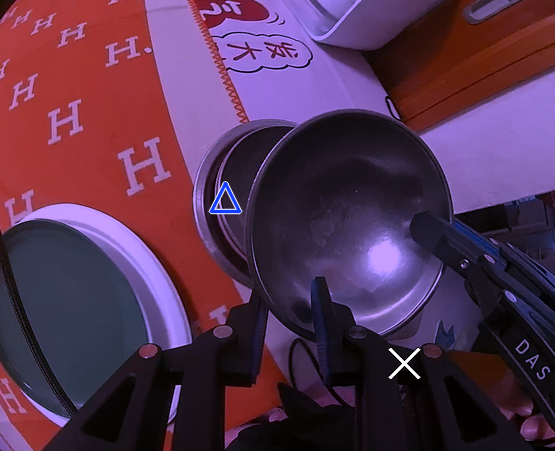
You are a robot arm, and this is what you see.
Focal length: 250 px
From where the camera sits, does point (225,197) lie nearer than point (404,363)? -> No.
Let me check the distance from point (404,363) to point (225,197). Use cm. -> 14.9
